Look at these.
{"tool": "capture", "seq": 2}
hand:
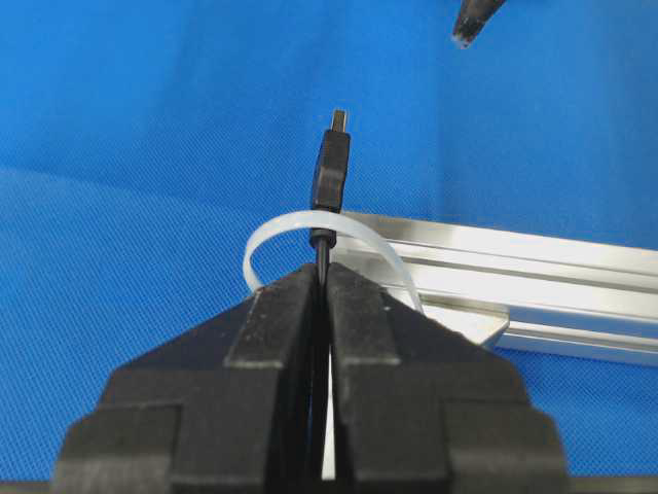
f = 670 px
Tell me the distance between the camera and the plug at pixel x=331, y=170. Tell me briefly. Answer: Maybe 0.170 metres.
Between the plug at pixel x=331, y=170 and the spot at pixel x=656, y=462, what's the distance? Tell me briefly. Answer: approx 0.141 metres
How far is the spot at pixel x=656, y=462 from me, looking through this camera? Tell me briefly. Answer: 0.211 metres or so.
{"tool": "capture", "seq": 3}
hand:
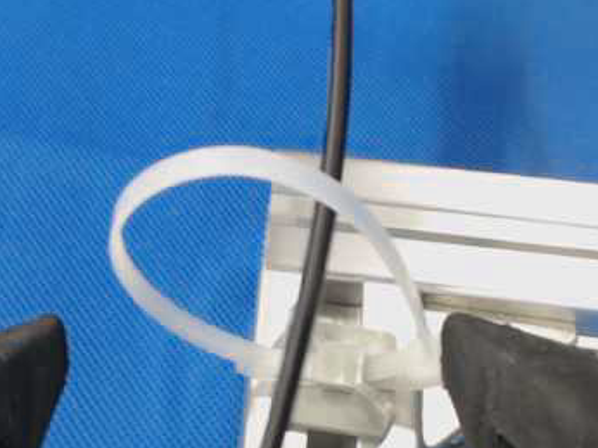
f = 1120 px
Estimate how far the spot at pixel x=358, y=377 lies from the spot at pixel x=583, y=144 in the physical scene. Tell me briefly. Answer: It comes to 0.110 metres.
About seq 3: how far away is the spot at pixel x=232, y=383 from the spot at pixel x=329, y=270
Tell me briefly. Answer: I get 0.036 metres.
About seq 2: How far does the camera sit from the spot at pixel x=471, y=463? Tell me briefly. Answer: Roughly 0.068 metres.
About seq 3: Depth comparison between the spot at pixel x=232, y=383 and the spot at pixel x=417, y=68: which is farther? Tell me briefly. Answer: The spot at pixel x=417, y=68, it's more distant.
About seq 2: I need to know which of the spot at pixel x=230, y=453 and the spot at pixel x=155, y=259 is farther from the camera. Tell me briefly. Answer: That's the spot at pixel x=155, y=259.
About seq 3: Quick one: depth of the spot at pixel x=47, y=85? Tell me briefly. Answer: 0.262 metres.
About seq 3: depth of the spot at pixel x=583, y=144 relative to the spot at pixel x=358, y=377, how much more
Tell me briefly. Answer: Just about 0.084 metres.
